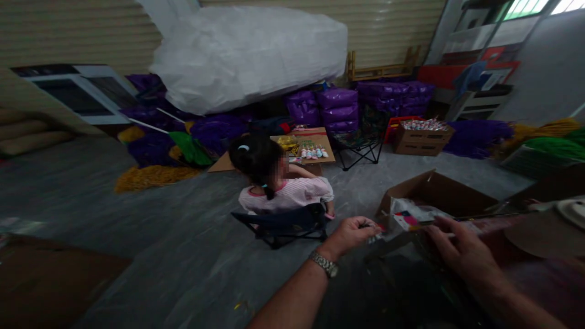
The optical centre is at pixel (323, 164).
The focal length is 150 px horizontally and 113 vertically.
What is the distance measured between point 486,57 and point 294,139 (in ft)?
6.512

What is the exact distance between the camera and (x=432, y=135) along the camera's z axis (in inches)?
54.04

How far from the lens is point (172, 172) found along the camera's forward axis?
1436 millimetres

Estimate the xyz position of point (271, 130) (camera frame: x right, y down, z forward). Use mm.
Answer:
(-350, -307, 990)

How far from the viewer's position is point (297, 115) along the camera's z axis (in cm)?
154.3

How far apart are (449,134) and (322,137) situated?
47.73 inches

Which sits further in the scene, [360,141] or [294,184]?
[360,141]

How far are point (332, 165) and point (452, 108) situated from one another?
1.656 m

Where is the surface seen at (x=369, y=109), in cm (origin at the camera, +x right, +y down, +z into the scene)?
(40.0, -63.1, 126.3)

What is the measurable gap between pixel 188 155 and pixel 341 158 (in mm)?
1404

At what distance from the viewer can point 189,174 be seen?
5.038 ft

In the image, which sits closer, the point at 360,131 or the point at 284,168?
the point at 284,168

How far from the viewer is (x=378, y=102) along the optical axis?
1.693m

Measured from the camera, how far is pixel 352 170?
143.3 cm

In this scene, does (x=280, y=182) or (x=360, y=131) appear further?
(x=360, y=131)

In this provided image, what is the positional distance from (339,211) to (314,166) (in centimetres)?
46.9

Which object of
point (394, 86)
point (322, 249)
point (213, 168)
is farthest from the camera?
point (394, 86)

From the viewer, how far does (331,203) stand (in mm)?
876

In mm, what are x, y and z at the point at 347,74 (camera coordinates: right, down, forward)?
(390, -1946, 2382)

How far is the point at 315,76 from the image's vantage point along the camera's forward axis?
1470 mm

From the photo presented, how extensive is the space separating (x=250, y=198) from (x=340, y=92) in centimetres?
144.0

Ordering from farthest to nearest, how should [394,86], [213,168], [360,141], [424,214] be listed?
1. [394,86]
2. [360,141]
3. [213,168]
4. [424,214]

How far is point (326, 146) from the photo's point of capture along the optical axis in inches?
37.76
